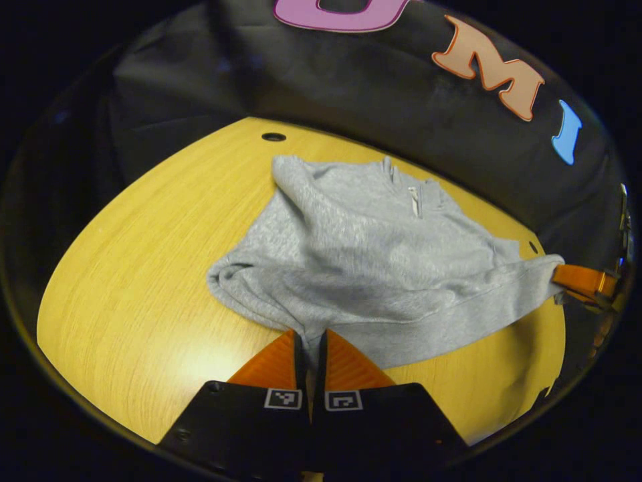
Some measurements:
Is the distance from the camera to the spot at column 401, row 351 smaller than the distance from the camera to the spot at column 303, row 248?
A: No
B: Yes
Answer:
B
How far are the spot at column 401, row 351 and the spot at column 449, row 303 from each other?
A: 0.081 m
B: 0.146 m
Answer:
A
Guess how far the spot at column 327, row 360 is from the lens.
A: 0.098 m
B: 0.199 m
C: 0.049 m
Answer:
A
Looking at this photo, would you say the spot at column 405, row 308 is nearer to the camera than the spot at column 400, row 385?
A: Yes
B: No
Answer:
B
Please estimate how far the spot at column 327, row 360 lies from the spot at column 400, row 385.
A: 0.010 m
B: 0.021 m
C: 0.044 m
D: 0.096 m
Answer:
C
